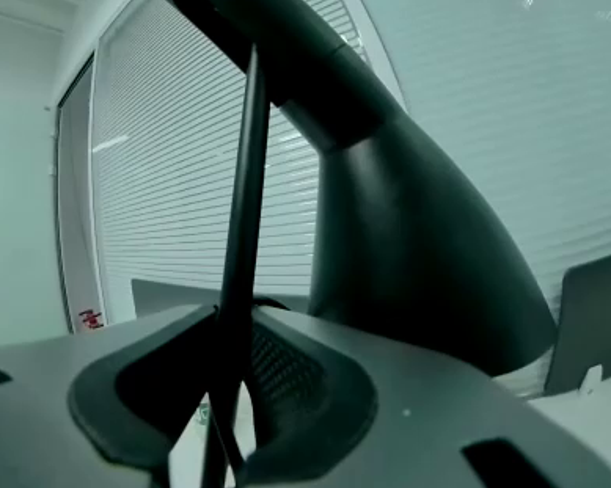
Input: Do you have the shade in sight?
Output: Yes
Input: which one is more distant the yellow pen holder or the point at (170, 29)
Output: I'd need a view that shows the yellow pen holder, and this one doesn't.
